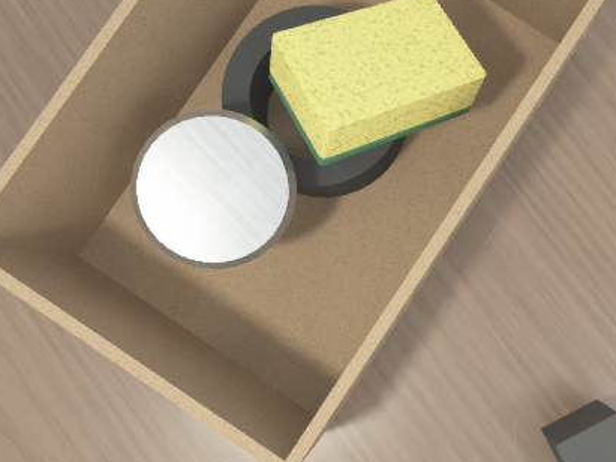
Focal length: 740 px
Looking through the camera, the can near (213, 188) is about 40.2 centimetres away.
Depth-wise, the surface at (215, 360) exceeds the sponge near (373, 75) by 7.8 centimetres.
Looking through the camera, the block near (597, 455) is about 39.2 centimetres away.
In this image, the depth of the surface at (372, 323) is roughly 47.0 centimetres.
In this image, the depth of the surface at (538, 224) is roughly 46.1 centimetres.
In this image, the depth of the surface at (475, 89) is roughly 39.5 centimetres.
